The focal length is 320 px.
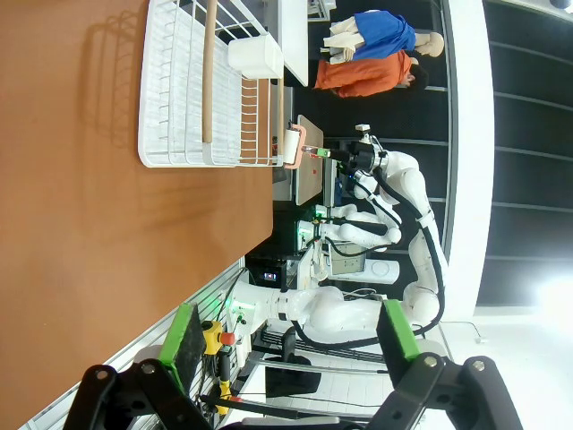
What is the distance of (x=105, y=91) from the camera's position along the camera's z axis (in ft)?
1.232

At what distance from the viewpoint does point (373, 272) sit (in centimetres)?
316.3

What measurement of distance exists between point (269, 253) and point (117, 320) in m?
1.871

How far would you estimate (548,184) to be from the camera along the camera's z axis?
9.171 feet

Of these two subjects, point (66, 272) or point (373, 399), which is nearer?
point (66, 272)

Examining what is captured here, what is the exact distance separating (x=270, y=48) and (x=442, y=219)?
9.941 feet

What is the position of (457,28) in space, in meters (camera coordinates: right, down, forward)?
(1.802, -2.010, 2.650)

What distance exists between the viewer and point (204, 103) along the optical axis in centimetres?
43.0

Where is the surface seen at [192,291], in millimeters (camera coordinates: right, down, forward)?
(-196, 149, 644)

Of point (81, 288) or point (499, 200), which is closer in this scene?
point (81, 288)

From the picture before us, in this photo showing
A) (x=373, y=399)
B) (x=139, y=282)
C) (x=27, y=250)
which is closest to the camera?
(x=27, y=250)

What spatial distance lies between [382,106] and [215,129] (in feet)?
9.080

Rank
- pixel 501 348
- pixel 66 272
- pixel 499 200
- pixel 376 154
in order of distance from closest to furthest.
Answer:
pixel 66 272 < pixel 376 154 < pixel 501 348 < pixel 499 200

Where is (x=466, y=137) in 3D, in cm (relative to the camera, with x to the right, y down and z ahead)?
(184.2, -83.9, 288.8)

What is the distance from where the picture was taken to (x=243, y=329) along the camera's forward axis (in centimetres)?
109.4

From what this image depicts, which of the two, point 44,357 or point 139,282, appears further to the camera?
point 139,282

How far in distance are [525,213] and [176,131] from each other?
3.719m

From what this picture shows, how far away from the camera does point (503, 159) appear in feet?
9.398

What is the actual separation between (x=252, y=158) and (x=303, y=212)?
153.1 cm

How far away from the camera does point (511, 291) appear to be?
10.293ft

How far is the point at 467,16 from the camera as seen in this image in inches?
102.08

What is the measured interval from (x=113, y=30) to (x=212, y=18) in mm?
150

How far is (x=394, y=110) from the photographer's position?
304.8cm
